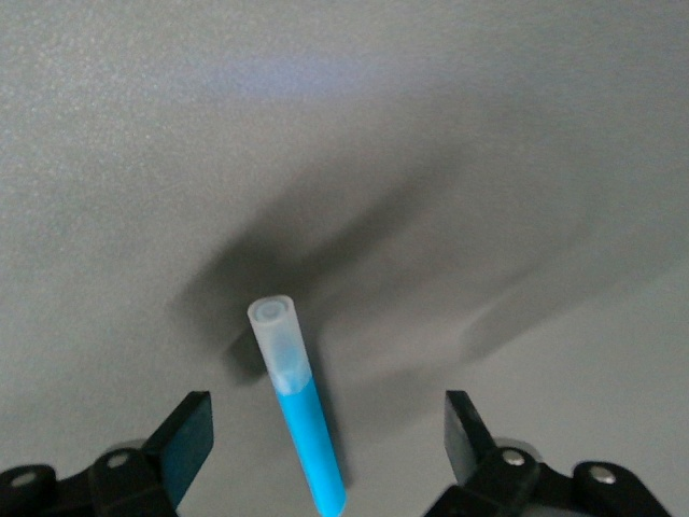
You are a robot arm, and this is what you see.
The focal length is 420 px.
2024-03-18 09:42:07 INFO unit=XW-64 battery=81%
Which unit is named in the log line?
XW-64
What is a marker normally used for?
A marker is normally used for writing, drawing or colouring.
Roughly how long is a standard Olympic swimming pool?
An Olympic swimming pool is 50 metres long.
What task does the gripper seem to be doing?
It seems to be reaching with open fingers to pick up an object from the pale surface.
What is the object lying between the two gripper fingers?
It is a bright blue marker or pen-like tube with a cloudy, see-through end.
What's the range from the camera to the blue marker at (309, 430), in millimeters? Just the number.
159
